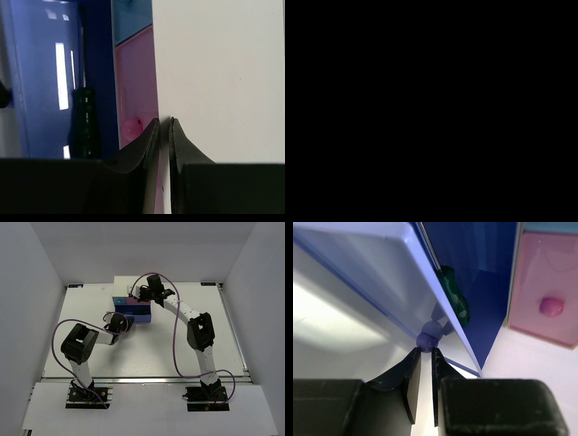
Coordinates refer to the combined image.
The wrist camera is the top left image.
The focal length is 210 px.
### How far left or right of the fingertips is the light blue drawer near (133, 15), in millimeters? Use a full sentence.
With respect to the gripper tips, the lateral displacement of the light blue drawer near (133, 15) is 24 mm to the left.

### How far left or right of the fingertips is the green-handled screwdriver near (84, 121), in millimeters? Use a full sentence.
With respect to the gripper tips, the lateral displacement of the green-handled screwdriver near (84, 121) is 97 mm to the left.

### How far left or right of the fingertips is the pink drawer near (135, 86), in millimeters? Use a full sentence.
With respect to the gripper tips, the lateral displacement of the pink drawer near (135, 86) is 22 mm to the left.

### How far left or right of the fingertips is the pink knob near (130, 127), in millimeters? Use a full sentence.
With respect to the gripper tips, the lateral displacement of the pink knob near (130, 127) is 25 mm to the left.

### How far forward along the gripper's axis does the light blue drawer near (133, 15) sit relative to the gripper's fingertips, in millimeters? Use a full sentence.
For the fingertips to be even with the light blue drawer near (133, 15), the arm must advance 63 mm.

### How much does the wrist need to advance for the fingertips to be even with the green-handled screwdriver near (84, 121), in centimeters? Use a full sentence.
The remaining forward travel before the fingers are even with the green-handled screwdriver near (84, 121) is 5.2 cm.

